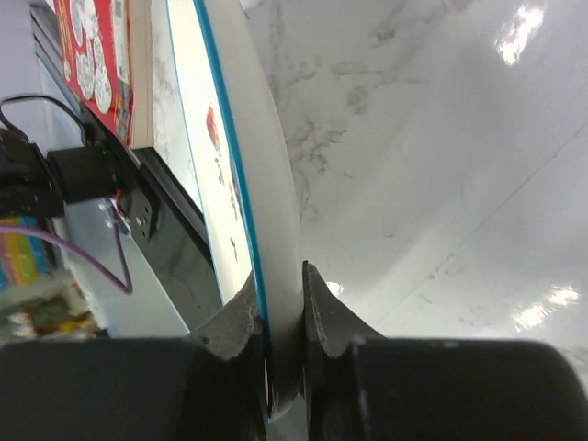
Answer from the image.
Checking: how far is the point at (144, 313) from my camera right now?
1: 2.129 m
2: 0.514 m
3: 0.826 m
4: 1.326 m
2
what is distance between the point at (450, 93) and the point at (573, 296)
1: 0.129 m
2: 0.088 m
2
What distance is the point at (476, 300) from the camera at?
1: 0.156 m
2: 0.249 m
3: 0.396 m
1
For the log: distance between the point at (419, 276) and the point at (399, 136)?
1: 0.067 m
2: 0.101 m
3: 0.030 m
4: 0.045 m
1
